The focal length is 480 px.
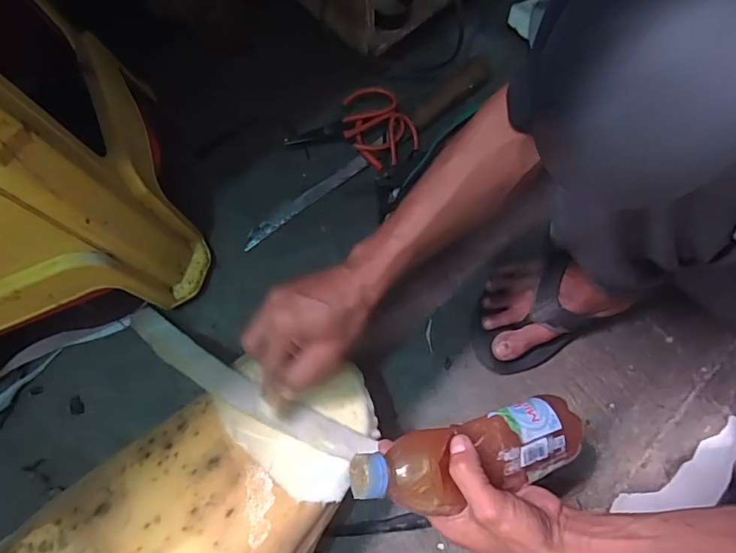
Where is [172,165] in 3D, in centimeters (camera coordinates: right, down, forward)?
(-27.0, -15.3, 66.1)

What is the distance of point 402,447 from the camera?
0.386 m

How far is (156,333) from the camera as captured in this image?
558 millimetres

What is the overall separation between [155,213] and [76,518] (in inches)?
12.59

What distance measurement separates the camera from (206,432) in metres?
0.486

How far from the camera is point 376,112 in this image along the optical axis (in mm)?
681

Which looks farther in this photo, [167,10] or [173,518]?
[167,10]

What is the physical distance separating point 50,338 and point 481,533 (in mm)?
564

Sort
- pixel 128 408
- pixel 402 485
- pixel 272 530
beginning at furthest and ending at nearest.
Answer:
pixel 128 408 → pixel 272 530 → pixel 402 485

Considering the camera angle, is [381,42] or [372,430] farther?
[381,42]

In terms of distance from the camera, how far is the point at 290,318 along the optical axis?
1.327 feet

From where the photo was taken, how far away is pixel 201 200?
65.6 centimetres

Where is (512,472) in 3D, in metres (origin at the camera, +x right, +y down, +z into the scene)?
(0.121, 0.164, 0.402)

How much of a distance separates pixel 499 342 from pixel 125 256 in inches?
17.16

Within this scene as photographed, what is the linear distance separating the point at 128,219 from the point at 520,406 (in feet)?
1.393

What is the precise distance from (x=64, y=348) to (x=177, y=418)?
22.1cm

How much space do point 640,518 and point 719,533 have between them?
0.050 meters

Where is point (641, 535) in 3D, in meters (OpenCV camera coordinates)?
(0.206, 0.194, 0.360)

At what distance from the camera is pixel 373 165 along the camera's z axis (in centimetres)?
67.5

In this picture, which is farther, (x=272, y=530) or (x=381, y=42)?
(x=381, y=42)

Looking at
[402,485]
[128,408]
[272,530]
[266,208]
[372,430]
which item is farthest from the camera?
[266,208]

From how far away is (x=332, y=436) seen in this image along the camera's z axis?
45.4cm

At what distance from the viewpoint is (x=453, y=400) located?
23.29 inches
